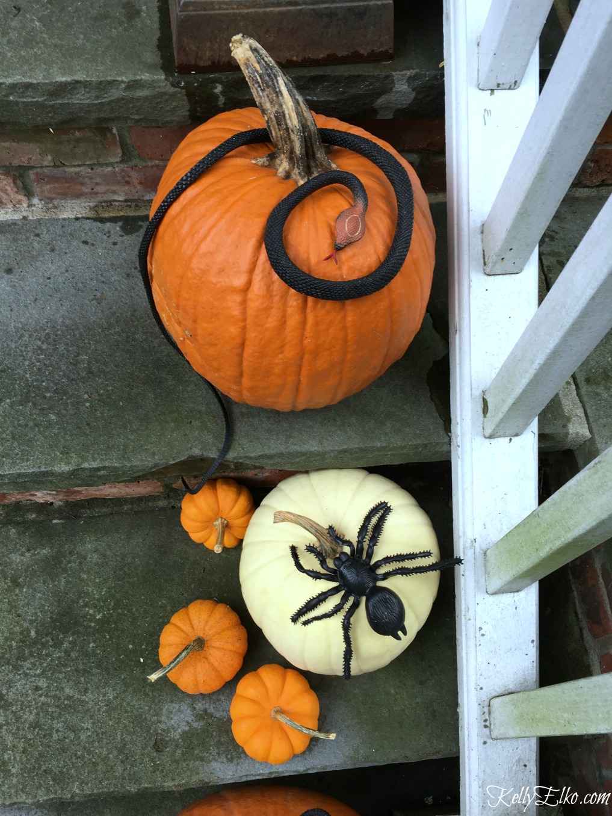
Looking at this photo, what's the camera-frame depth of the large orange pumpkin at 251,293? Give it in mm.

808 mm.

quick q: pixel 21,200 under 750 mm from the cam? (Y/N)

N

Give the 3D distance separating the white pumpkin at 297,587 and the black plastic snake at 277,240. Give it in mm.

The distance is about 433 mm.

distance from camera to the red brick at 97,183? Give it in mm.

1060 mm or so.

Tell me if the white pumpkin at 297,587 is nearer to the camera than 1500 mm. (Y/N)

Y

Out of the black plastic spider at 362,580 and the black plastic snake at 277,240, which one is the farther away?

The black plastic spider, I'd say.

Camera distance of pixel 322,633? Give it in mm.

Close to 959 mm.

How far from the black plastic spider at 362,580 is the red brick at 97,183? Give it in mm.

That's roughly 624 mm.

